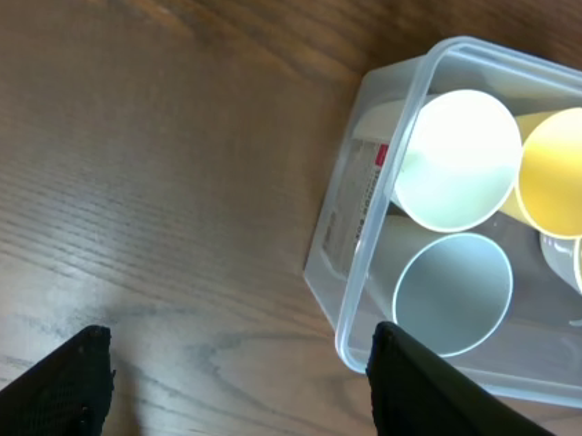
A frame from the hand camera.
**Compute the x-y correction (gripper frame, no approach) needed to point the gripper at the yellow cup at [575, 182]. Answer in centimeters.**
The gripper should go 20.9 centimetres to the right and 4.2 centimetres down.

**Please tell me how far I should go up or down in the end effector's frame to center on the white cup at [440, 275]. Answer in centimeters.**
The up/down move of the end effector in its own frame that lines it up with the white cup at [440, 275] is 10.6 centimetres down.

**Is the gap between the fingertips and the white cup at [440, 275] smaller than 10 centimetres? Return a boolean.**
False

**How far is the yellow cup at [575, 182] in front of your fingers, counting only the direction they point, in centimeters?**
The yellow cup at [575, 182] is 17.2 centimetres ahead.

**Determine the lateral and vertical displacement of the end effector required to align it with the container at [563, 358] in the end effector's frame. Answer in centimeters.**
In the end effector's frame, pointing the fingers straight at the container at [563, 358] calls for a shift of 26.6 centimetres to the right and 20.5 centimetres down.

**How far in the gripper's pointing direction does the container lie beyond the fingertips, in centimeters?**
About 18.9 centimetres.

